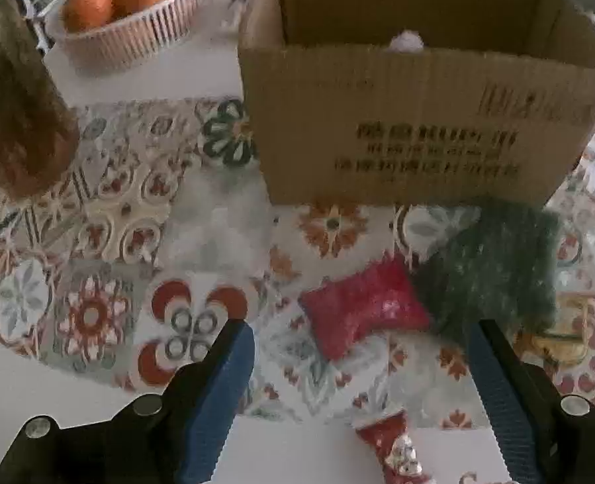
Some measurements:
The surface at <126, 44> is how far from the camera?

16.7 in from the camera.

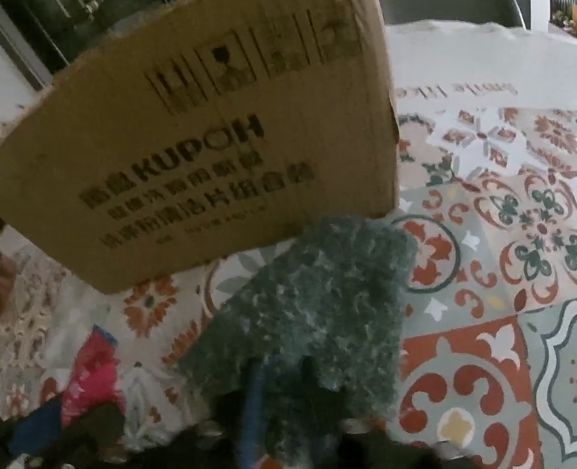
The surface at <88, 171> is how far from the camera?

5.1 in from the camera.

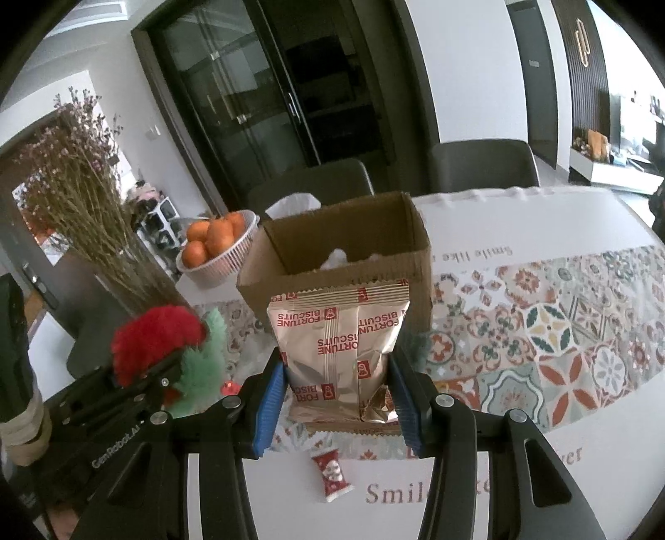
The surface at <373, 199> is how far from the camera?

14.1 in from the camera.

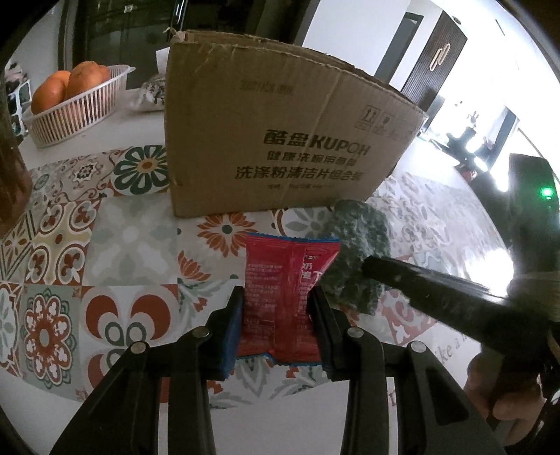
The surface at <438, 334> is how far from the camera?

7.6 in from the camera.

